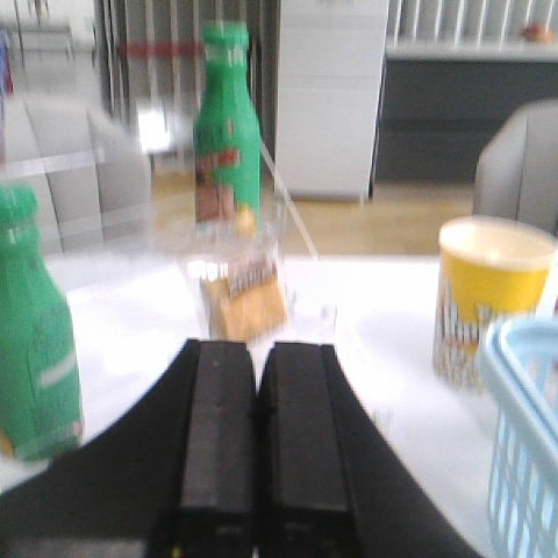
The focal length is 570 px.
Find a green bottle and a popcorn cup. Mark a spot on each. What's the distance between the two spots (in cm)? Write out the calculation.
Green bottle: pixel (20, 328), depth ≈ 36.7 cm
Popcorn cup: pixel (498, 262), depth ≈ 57.2 cm
Offset in the image plane ≈ 39.3 cm
Depth offset = 57.2 − 36.7 = 20.5 cm
Straight-line distance = √(offset in the image plane² + depth offset²) = √(39.3² + 20.5²) = 44.3 cm
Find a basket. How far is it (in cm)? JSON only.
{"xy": [557, 374], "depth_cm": 45.2}
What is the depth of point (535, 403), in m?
0.357
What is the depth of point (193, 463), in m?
0.078
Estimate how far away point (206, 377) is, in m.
0.100
